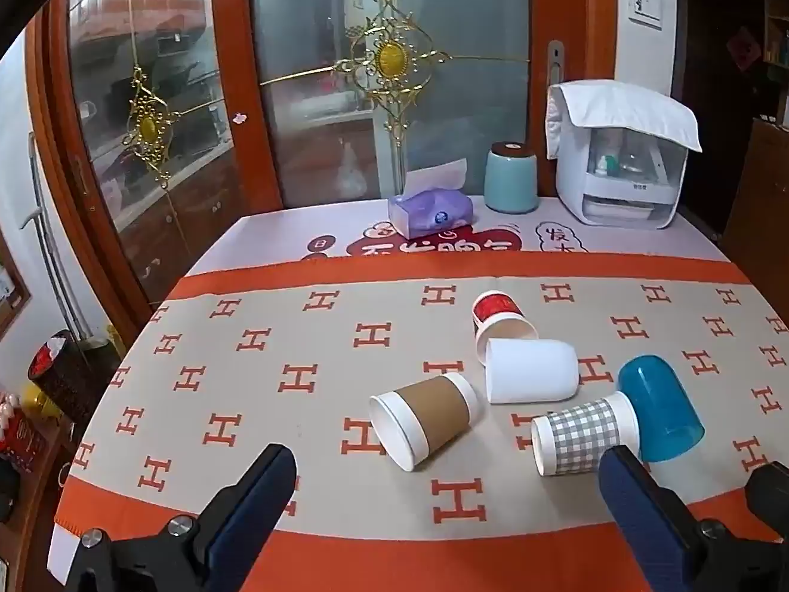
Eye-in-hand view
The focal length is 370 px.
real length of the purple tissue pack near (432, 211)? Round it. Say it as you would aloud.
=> six inches
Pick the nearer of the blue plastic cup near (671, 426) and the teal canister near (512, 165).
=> the blue plastic cup
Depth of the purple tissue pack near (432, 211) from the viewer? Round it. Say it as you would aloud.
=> twenty-four inches
